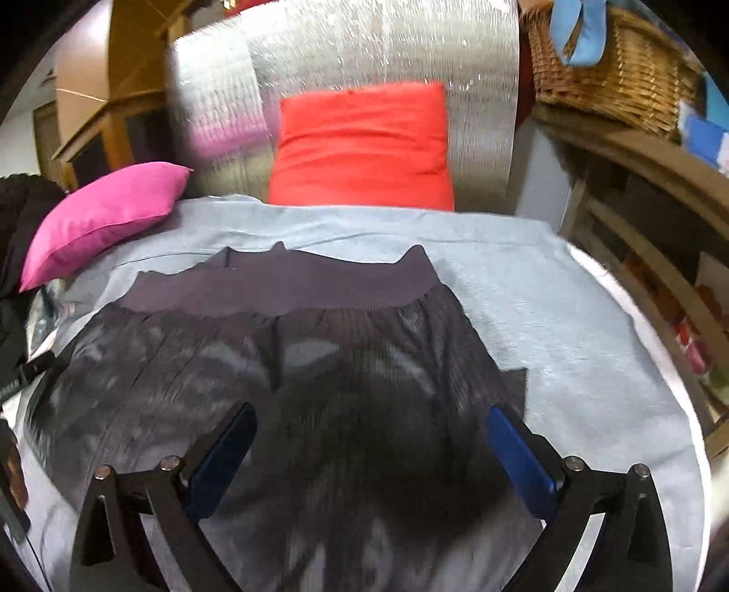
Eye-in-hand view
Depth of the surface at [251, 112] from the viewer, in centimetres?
about 56.4 cm
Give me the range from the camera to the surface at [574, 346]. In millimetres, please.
about 226 mm
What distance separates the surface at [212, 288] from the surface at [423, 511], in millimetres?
about 288 mm
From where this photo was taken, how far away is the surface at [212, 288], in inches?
about 10.8 in
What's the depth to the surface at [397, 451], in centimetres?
about 13.4 cm
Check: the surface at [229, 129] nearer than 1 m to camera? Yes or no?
yes
